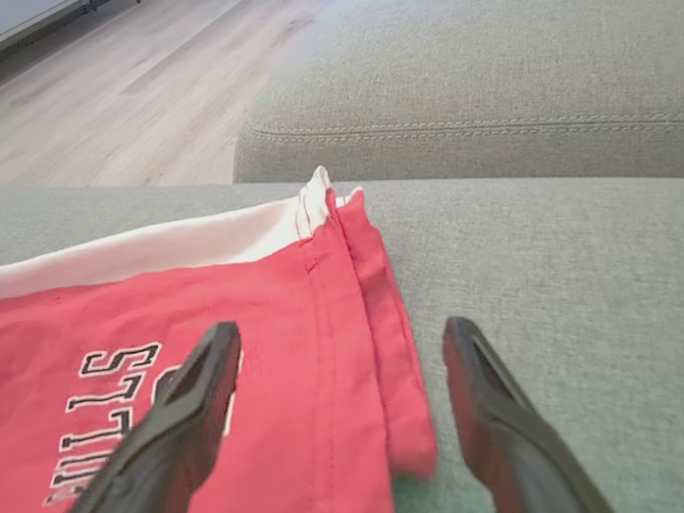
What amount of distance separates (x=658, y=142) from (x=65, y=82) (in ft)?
6.850

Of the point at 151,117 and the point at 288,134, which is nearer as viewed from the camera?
the point at 288,134

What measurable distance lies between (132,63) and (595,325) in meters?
2.083

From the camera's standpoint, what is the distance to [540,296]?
7.05 inches

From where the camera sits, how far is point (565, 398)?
144mm

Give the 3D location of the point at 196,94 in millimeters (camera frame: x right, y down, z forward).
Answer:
(-434, -480, 1525)

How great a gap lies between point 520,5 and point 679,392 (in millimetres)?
417

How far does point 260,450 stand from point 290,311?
0.182 ft

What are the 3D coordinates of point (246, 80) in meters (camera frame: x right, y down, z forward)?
(-0.288, -0.526, 1.543)

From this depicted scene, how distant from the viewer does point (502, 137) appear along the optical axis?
1.238ft

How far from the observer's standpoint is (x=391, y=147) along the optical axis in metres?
0.406

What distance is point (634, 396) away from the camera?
0.464ft

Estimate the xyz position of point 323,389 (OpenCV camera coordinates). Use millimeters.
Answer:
(-5, 38, 142)

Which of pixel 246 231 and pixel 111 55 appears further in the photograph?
pixel 111 55

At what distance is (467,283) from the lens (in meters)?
0.192

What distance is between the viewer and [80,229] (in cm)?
28.5

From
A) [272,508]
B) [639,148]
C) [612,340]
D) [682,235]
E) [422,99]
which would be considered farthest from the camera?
[422,99]

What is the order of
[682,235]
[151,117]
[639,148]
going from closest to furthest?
1. [682,235]
2. [639,148]
3. [151,117]

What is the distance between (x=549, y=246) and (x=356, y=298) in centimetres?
8.8

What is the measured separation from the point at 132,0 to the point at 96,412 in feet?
10.501

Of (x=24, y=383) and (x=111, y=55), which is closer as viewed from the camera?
(x=24, y=383)

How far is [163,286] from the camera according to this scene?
0.195 meters

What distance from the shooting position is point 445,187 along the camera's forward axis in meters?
0.268
